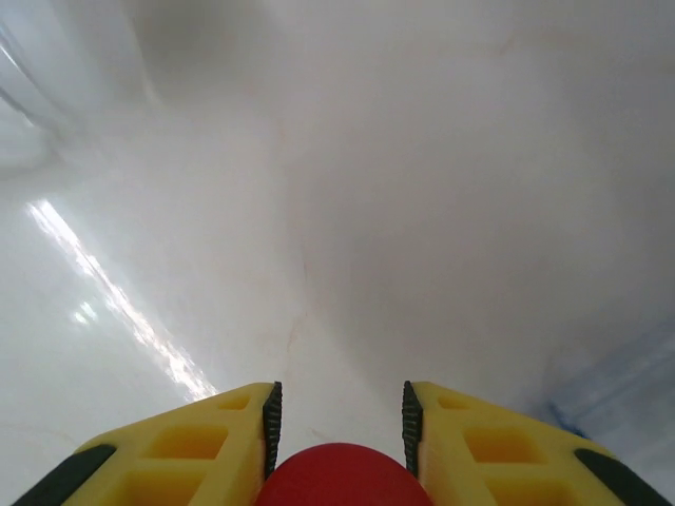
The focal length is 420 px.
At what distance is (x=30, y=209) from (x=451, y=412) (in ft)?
0.48

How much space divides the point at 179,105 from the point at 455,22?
94mm

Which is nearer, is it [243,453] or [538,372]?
[243,453]

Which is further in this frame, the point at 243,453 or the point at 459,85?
the point at 459,85

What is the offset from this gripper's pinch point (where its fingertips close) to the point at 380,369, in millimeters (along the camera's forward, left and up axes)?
(58, -15, -9)

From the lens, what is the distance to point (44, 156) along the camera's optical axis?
0.444ft

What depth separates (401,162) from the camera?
0.463ft

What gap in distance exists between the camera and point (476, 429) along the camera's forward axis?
7.1 centimetres

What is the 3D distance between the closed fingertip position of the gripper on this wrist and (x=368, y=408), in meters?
0.07

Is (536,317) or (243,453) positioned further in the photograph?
(536,317)

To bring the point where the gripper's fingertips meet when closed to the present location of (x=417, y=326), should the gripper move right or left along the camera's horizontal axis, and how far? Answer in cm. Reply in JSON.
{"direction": "right", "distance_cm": 2.8}

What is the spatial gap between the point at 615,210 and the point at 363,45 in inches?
4.18

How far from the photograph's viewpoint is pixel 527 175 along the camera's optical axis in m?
0.14

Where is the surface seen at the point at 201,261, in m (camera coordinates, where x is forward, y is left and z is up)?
(0.143, 0.046, -0.003)

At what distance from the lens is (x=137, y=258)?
0.14 m

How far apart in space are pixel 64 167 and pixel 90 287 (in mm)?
41

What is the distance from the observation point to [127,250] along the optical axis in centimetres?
14.1

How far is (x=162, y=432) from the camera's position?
0.07m

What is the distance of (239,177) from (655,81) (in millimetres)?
146

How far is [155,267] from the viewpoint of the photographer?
143 millimetres

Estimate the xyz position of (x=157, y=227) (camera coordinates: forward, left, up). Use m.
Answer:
(0.141, 0.060, 0.009)

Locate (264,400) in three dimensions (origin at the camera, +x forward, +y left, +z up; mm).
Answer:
(79, 14, -28)

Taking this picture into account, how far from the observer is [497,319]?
0.15 m

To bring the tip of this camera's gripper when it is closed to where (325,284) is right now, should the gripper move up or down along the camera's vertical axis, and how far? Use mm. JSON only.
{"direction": "up", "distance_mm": 23}

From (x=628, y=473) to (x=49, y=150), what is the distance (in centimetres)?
16.9
